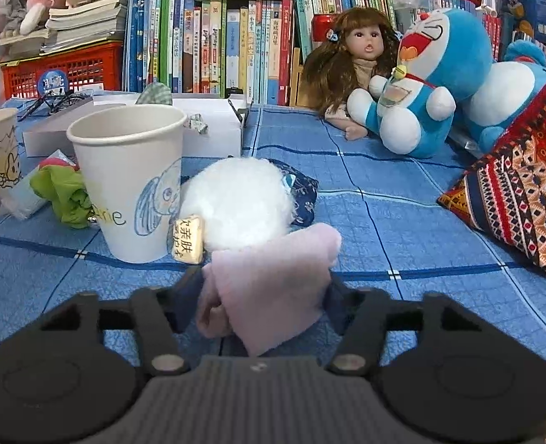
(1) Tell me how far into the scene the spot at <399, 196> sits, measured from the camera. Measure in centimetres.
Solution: Around 29.7 cm
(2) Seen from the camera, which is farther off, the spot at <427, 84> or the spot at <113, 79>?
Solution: The spot at <113, 79>
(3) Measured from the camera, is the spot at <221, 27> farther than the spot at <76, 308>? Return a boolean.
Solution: True
